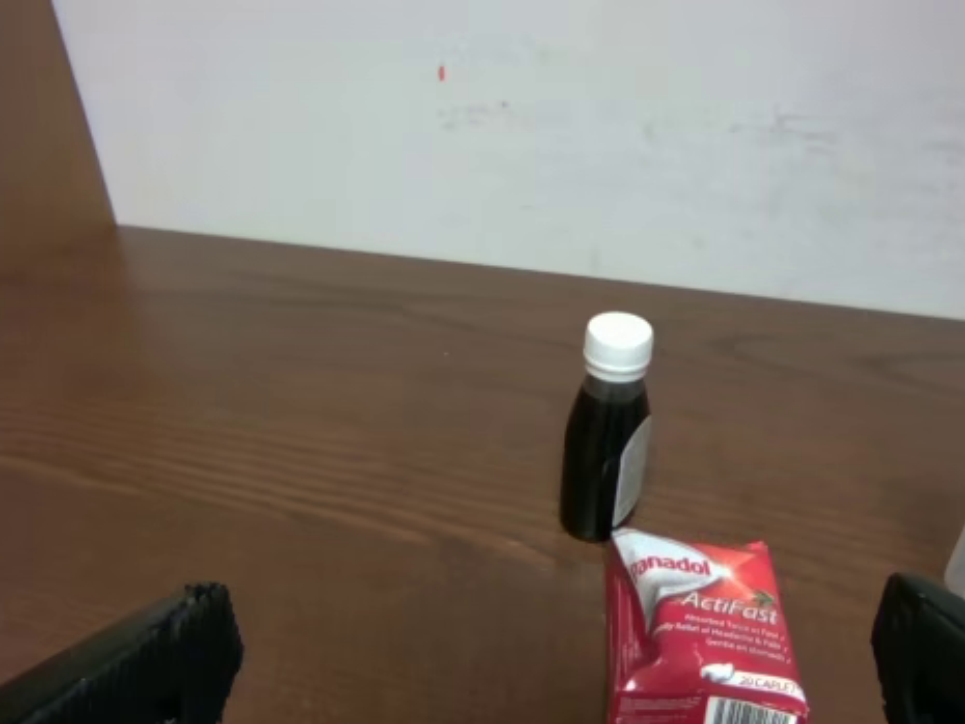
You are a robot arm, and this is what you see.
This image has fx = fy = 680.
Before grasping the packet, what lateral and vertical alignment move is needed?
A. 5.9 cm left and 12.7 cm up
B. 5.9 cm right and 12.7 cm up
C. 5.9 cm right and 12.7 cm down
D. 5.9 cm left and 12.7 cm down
C.
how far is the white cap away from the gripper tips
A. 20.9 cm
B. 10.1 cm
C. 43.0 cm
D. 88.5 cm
A.
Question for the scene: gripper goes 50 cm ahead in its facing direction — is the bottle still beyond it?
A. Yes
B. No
B.
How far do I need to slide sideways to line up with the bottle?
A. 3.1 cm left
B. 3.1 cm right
B.
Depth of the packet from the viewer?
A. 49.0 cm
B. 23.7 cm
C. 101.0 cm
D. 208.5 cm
B.
